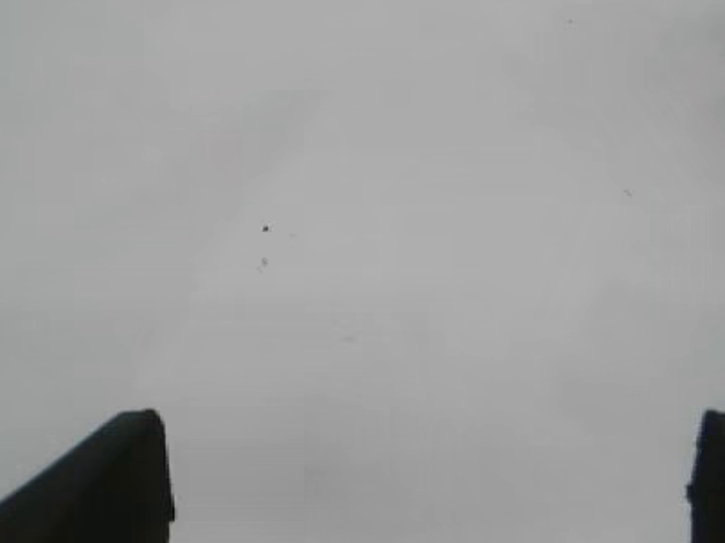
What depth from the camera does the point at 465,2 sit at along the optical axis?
1.742 feet

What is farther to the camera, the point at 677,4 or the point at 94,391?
the point at 677,4

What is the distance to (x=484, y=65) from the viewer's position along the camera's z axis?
1.625 ft

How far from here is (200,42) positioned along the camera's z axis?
54.7cm

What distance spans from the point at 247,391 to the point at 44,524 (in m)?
0.314

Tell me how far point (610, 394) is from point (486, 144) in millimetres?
149

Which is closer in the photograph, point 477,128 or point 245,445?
point 245,445

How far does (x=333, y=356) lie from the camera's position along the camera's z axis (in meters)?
0.405

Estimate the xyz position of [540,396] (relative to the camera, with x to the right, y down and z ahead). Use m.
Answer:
(0.074, 0.052, 0.380)

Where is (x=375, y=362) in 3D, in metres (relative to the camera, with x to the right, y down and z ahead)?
(0.006, 0.039, 0.401)

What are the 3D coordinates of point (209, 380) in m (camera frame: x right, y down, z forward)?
(-0.066, 0.047, 0.409)

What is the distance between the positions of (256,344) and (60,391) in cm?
8.8

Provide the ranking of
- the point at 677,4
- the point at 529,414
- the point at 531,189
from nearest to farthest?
the point at 529,414 → the point at 531,189 → the point at 677,4

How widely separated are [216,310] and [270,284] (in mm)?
27

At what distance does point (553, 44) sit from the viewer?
49.8 centimetres

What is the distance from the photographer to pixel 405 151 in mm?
468

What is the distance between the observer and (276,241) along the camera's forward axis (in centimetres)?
44.6

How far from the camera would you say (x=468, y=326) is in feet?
1.323

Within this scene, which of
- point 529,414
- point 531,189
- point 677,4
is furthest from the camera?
point 677,4

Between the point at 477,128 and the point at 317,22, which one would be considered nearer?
the point at 477,128

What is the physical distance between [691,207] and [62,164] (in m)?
0.323

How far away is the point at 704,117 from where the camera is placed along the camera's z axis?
45.0 cm

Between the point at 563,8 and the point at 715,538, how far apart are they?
0.446 m
